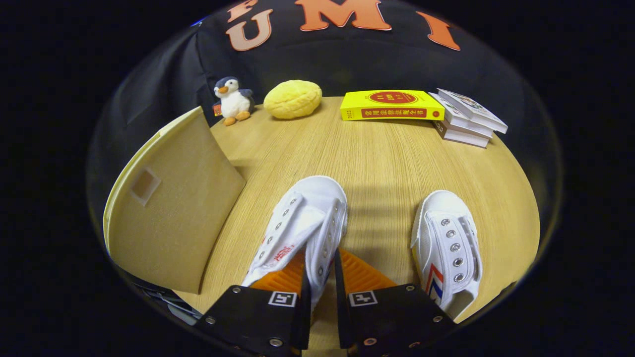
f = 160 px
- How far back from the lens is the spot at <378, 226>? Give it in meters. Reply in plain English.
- Along the camera's viewing axis, the spot at <378, 226> is 0.192 meters out.
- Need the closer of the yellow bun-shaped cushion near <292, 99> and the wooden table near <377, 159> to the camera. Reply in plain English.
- In the comparison between the yellow bun-shaped cushion near <292, 99> and the wooden table near <377, 159>, the closer to the camera is the wooden table.
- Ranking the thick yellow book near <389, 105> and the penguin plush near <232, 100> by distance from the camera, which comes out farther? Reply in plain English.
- Checking the thick yellow book near <389, 105> against the penguin plush near <232, 100>, the farther from the camera turns out to be the penguin plush.
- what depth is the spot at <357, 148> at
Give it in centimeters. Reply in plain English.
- The camera is separated from the spot at <357, 148> by 29.4 centimeters.
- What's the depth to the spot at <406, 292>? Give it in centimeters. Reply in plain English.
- From the viewpoint of this photo, the spot at <406, 292> is 6.1 centimeters away.
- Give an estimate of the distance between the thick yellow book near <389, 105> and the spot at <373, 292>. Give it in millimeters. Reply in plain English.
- Measured point to point, the thick yellow book near <389, 105> and the spot at <373, 292> are 385 millimeters apart.
